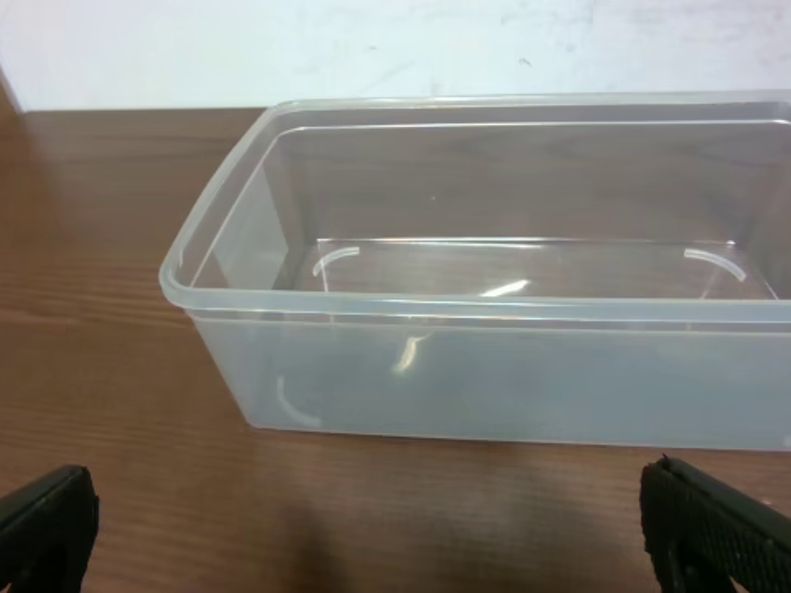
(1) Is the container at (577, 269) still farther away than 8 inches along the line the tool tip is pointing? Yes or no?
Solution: yes
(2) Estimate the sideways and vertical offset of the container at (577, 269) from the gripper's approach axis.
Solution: Move 5.0 inches to the right and 2.6 inches down.
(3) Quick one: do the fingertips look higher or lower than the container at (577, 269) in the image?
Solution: The fingertips are lower in the image.
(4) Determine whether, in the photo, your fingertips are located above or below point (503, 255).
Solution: The fingertips appear below point (503, 255) in the photo.
